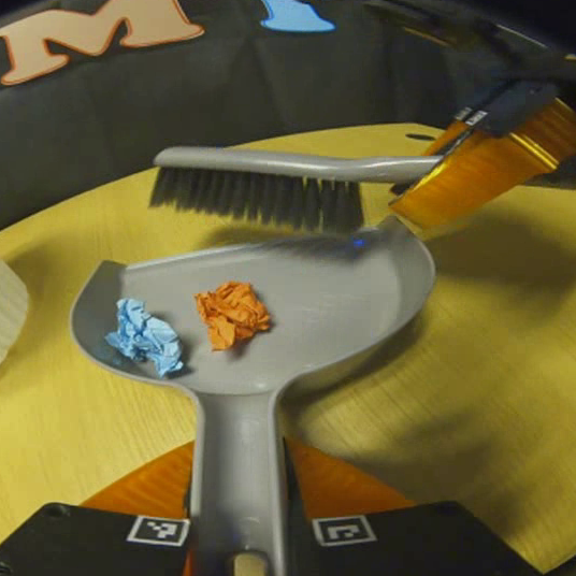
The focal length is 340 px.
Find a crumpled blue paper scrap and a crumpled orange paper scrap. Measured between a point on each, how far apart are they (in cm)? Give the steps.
Crumpled blue paper scrap: at (144, 335), depth ≈ 20.0 cm
Crumpled orange paper scrap: at (231, 313), depth ≈ 20.0 cm
Gap in the image plane ≈ 5.5 cm
Depth gap = 20.0 - 20.0 = 0.0 cm
Straight-line distance = √(gap in the image plane² + depth gap²) = √(5.5² + 0.0²) = 5.5 cm
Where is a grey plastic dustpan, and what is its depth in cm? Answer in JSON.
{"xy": [315, 308], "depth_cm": 20.9}
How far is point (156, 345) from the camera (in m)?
0.196
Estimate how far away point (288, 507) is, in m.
0.088
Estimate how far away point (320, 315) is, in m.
0.205
